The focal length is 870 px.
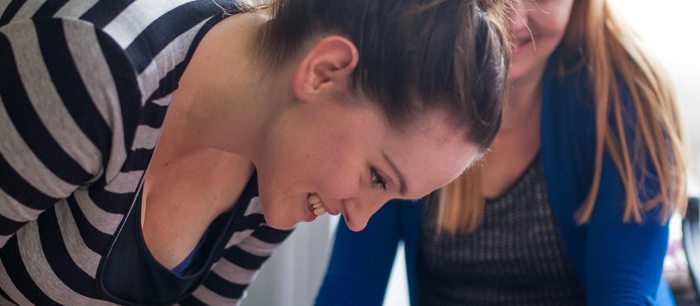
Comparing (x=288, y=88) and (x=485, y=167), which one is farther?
(x=485, y=167)

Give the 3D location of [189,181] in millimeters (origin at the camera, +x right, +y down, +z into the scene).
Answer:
(-168, 30, 917)

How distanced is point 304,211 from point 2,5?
0.34 m

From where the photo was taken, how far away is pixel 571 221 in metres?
1.12

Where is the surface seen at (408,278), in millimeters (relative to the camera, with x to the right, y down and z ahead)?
(82, 176, 1228)

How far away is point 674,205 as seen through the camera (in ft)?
3.61

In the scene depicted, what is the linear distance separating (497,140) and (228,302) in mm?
453

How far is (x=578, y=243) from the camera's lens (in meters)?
1.12

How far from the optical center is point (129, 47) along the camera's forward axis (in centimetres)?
71

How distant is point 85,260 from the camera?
0.82m

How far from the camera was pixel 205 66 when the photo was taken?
815 millimetres

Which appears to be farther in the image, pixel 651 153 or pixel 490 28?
pixel 651 153

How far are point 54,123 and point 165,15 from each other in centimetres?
14

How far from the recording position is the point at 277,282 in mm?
2395

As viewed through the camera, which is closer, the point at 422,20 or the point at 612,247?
the point at 422,20

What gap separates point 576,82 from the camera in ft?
3.86

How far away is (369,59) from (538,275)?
510mm

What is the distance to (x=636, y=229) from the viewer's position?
107 cm

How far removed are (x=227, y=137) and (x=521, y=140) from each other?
0.53m

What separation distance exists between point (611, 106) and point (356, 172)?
48 cm

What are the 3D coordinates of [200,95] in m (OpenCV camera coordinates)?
(-0.14, -0.05, 0.83)
